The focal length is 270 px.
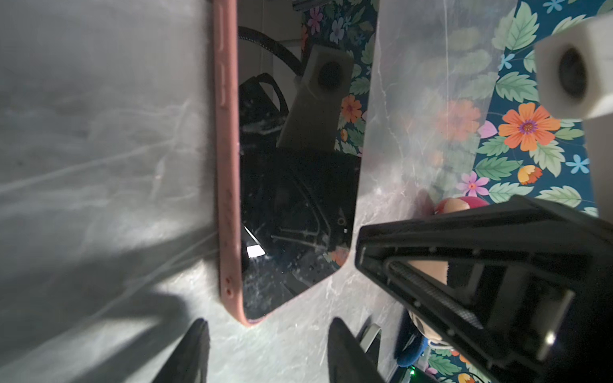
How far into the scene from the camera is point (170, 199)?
0.078 m

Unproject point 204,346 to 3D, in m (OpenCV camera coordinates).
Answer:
(-0.033, 0.046, 0.084)

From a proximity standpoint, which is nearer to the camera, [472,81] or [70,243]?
[70,243]

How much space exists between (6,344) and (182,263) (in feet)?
0.145

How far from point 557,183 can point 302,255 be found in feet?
2.238

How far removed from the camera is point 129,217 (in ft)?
0.229

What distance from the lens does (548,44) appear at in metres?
0.113

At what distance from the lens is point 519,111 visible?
60.5 centimetres

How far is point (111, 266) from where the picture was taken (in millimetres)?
69

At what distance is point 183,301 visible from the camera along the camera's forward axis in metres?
0.092

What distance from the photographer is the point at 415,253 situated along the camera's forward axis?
0.416ft

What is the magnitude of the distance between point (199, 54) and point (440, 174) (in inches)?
14.59

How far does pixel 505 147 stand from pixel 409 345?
440 millimetres

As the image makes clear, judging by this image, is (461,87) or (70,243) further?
(461,87)

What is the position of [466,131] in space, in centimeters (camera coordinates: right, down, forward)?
(24.7, -9.0, 45.7)

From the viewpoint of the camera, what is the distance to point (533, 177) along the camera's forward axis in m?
0.617

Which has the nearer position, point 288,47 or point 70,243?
point 70,243

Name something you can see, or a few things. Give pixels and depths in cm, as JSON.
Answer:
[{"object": "pink case", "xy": [224, 147], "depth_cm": 8.4}]
